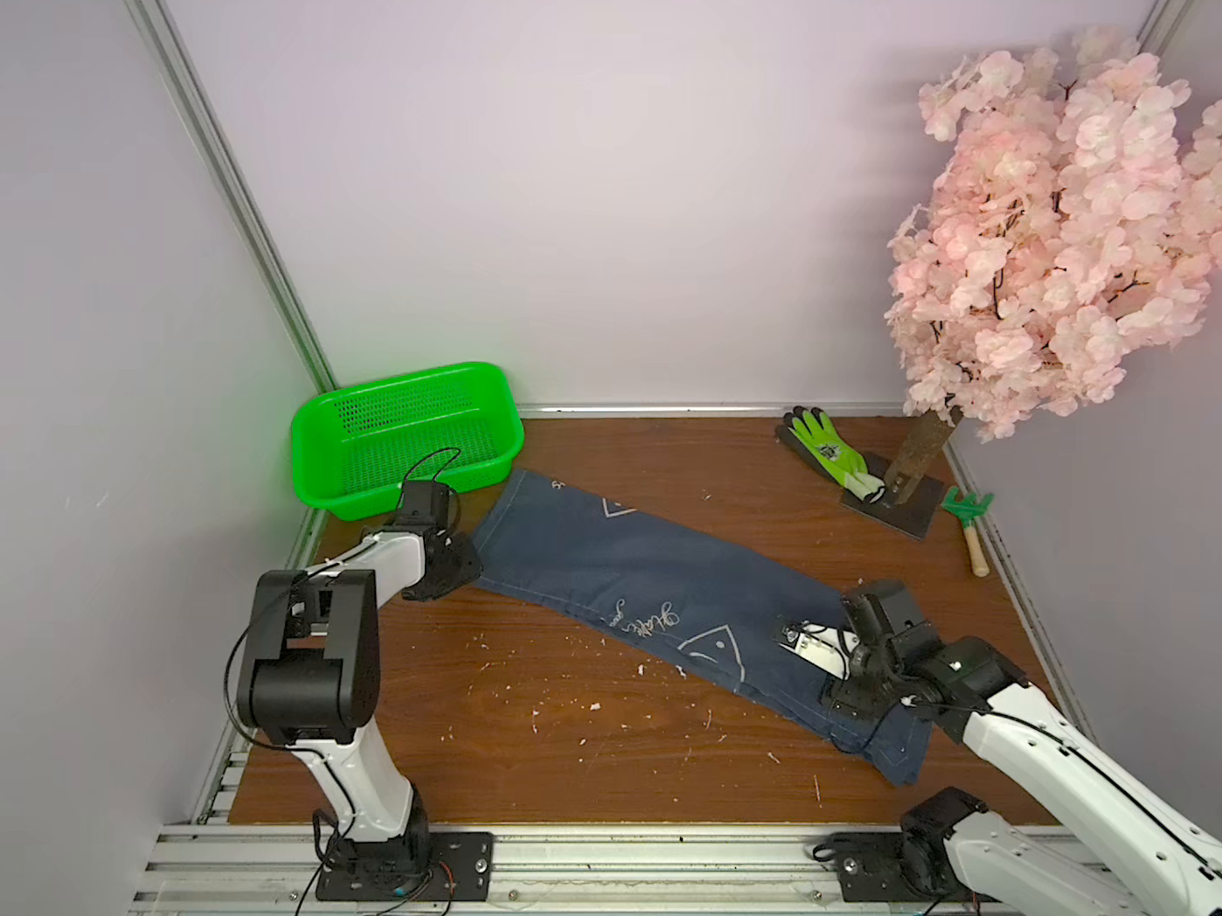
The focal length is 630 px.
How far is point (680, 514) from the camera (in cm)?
107.1
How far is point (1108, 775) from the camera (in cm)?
46.8
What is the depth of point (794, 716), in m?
0.854
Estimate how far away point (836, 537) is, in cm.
105.2
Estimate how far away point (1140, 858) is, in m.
0.432
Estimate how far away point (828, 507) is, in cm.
109.9
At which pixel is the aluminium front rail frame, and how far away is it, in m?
(554, 887), 0.743 m
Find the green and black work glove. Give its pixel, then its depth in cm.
(856, 475), 110.4 cm
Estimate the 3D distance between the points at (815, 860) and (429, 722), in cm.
51.7
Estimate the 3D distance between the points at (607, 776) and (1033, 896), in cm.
45.9
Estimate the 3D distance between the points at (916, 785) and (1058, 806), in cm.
35.9
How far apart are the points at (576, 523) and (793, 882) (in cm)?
58.6
